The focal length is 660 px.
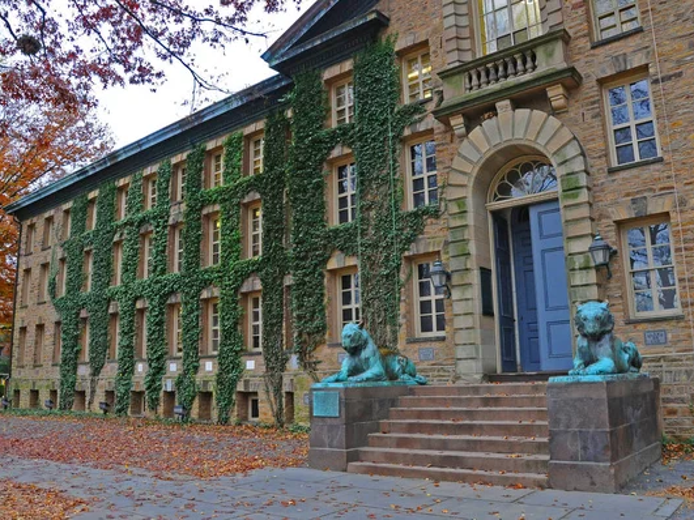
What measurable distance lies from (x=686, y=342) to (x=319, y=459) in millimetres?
6382

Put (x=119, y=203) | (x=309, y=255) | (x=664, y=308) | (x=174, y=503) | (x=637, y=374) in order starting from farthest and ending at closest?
(x=119, y=203) → (x=309, y=255) → (x=664, y=308) → (x=637, y=374) → (x=174, y=503)

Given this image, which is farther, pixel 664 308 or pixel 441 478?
pixel 664 308

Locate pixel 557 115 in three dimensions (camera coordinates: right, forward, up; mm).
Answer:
(4096, 12896, 2812)

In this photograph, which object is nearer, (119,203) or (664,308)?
(664,308)

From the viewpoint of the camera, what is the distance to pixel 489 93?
13317mm

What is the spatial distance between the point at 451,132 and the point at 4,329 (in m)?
25.9

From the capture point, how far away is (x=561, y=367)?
41.3ft

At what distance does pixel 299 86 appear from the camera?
1815cm

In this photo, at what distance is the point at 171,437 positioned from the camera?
15464 mm

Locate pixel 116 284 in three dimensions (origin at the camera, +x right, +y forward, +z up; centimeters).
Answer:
(-849, 2435, -89)

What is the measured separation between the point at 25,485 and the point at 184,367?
11.2m

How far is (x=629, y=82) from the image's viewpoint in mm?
12451

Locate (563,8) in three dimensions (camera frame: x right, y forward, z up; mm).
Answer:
(4328, 13218, 5020)

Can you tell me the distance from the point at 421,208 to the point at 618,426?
25.7ft

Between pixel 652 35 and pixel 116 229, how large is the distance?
19.1 meters

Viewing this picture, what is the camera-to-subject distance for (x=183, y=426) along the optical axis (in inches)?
724

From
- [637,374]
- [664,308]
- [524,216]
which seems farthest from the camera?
[524,216]

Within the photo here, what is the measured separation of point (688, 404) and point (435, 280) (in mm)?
5061

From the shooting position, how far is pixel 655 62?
472 inches

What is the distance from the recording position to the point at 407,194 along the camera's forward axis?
1538cm

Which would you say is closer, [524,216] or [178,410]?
[524,216]

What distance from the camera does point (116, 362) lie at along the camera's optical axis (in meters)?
23.2
